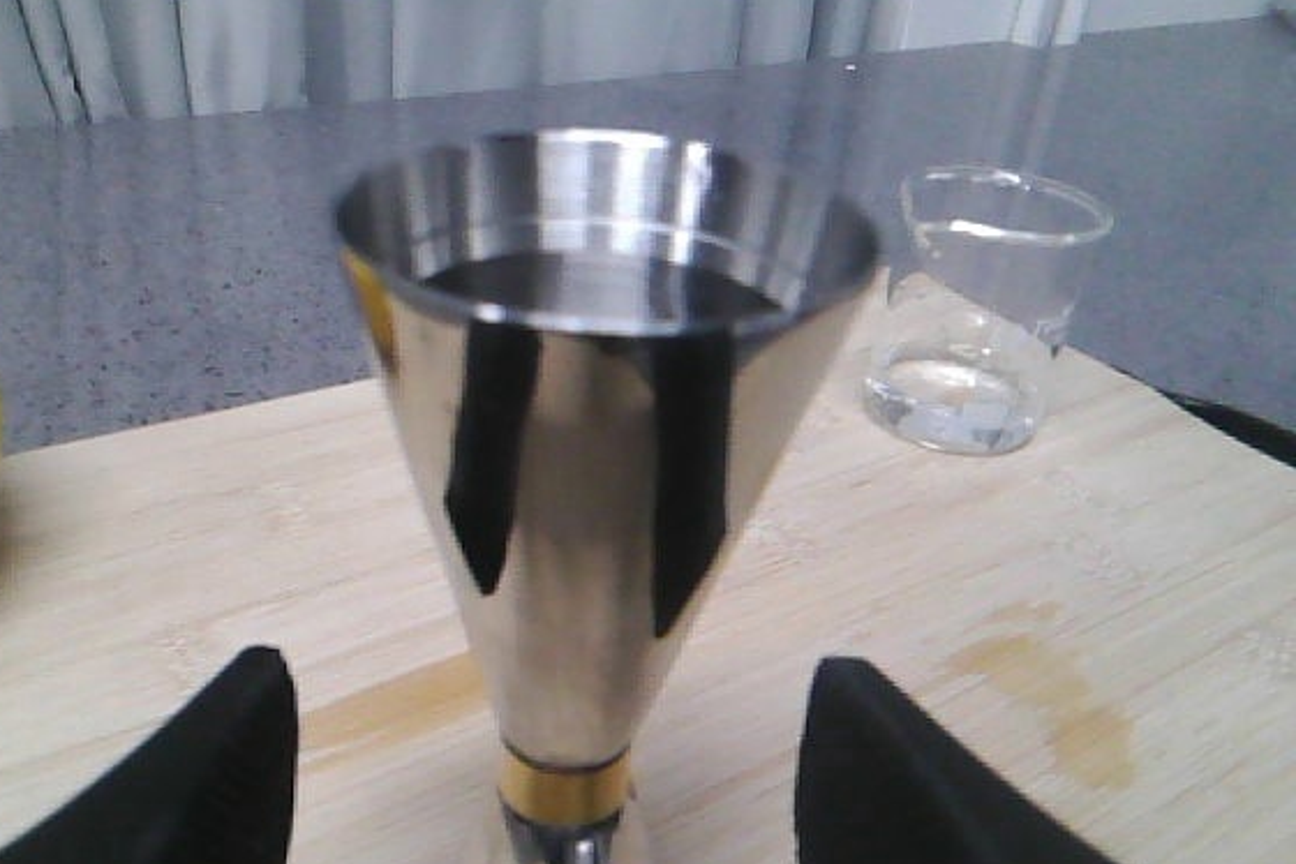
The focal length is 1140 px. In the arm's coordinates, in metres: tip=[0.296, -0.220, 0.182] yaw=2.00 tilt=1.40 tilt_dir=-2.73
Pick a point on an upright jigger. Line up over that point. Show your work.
Upright jigger: pixel (592, 525)
Spot straight below the gripper: (549, 768)
Offset right in the image ≈ 0.000 m
Offset up in the image ≈ -0.015 m (measured in the arm's xy plane; from this camera angle, the point appears above the landing spot)
Image right, in the arm's axes = (cos(yaw), sin(yaw)) = (cos(2.00), sin(2.00)) = (-0.416, 0.909)
Image up, in the arm's axes = (-sin(yaw), cos(yaw)) = (-0.909, -0.416)
Move = offset right × image right + offset up × image up = 0.000 × (-0.416, 0.909) + (-0.015) × (-0.909, -0.416) = (0.014, 0.006) m
New position = tip + move = (0.296, -0.220) + (0.014, 0.006) = (0.310, -0.214) m
Length of the move = √(0.014² + 0.006²) = 0.015 m
Lined up before moving (within 0.02 m)? 0.015 < 0.02, so yes
